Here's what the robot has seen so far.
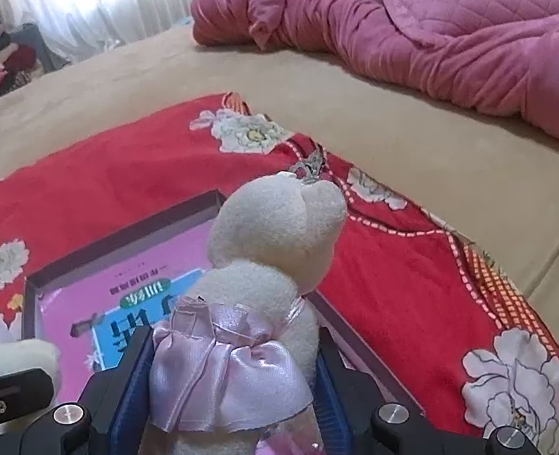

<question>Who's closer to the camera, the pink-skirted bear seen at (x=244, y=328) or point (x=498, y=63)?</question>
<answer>The pink-skirted bear seen at (x=244, y=328)</answer>
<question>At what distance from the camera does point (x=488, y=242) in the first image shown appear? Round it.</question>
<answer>33cm</answer>
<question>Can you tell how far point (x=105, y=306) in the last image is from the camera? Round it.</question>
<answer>34cm</answer>
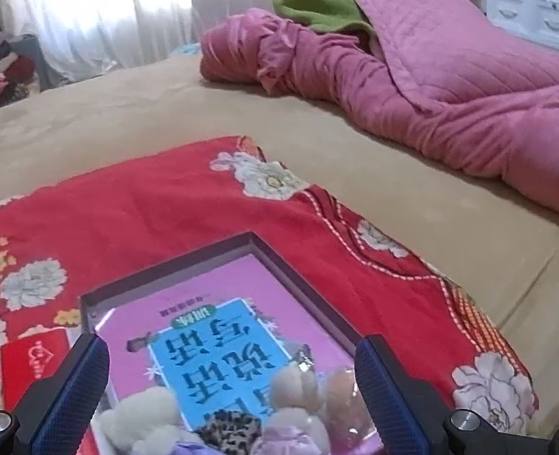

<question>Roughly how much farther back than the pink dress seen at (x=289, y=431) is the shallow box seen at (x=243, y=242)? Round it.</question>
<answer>24cm</answer>
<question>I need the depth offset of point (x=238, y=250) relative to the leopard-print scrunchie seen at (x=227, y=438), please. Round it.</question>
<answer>21cm</answer>
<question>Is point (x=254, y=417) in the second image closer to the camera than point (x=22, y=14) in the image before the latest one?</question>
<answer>Yes</answer>
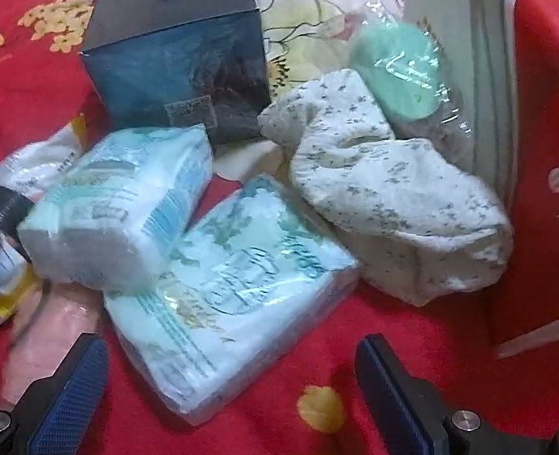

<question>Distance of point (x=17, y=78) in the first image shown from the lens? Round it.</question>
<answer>159cm</answer>
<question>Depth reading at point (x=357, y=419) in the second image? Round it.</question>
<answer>27cm</answer>
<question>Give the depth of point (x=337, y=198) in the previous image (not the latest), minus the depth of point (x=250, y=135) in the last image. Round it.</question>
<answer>42cm</answer>
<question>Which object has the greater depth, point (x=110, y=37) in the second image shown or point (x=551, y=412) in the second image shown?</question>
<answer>Point (x=110, y=37) in the second image shown</answer>
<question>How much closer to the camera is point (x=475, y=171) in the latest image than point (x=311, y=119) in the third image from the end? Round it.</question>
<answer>46cm</answer>
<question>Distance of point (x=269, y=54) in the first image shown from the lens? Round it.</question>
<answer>95cm</answer>
